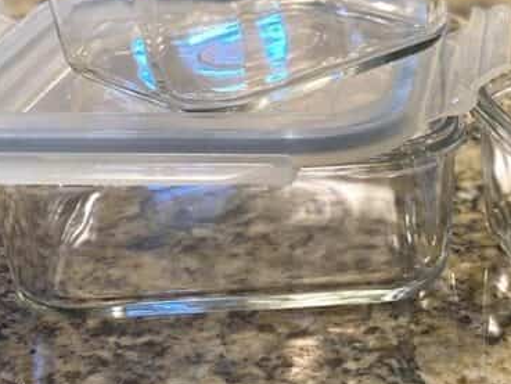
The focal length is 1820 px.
Checking: how far is the rectangular glass container at pixel 237,237 from my camera right now? About 63.6 cm.
